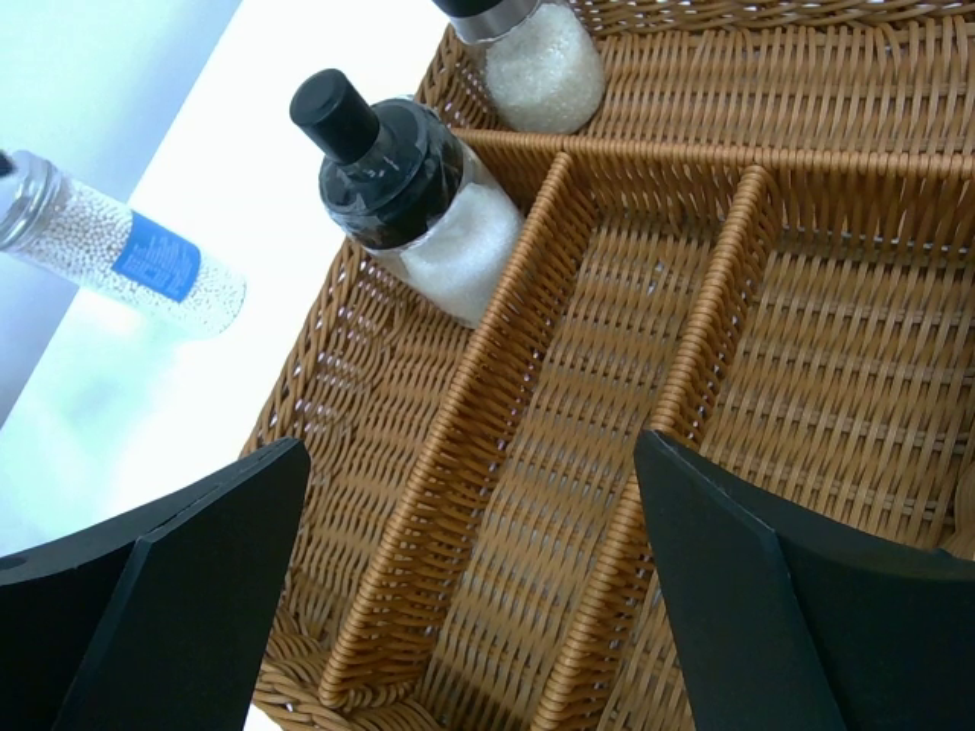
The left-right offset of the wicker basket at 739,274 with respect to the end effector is 9.9cm to the right.
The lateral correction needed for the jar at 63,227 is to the left.
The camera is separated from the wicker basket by 22.5cm.
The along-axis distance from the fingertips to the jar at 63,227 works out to 20.1cm.
